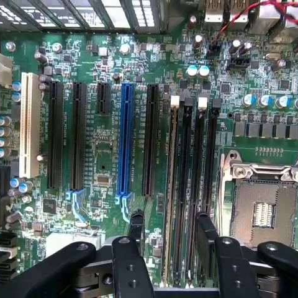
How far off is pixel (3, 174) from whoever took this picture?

20.6 centimetres.

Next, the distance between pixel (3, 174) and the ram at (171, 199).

14.3 centimetres.

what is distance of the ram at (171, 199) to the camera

20.3 centimetres.

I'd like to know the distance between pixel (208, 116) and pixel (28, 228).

18.5 centimetres.

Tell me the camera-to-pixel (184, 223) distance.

20.3 centimetres.

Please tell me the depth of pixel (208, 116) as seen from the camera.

19.5 centimetres.

